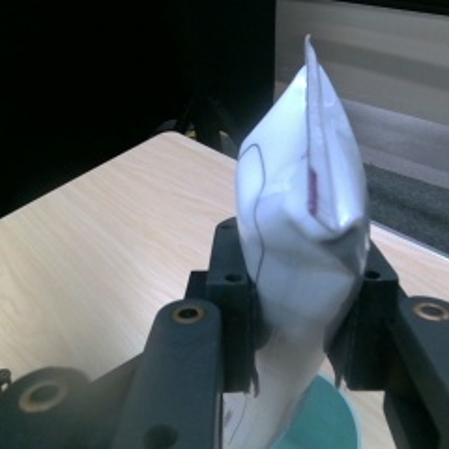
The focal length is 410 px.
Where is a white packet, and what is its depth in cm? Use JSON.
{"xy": [300, 178], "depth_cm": 7.0}
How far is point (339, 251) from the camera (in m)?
0.070
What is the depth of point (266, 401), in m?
0.100
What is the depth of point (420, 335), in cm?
6.5
